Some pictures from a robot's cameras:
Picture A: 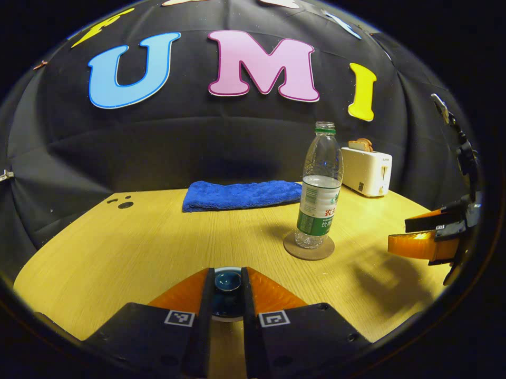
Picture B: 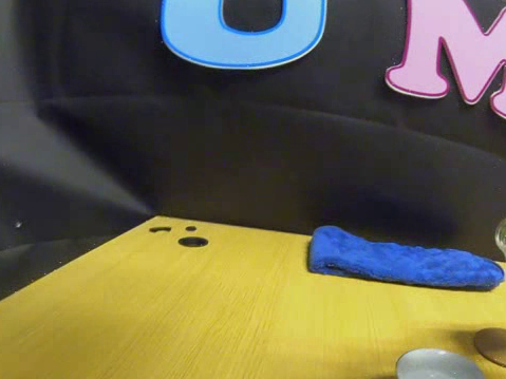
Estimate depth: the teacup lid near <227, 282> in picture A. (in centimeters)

~11.5 centimeters

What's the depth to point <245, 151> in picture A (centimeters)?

~50.2 centimeters

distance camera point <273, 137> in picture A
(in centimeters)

~49.3 centimeters

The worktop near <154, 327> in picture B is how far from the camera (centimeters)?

~30.4 centimeters

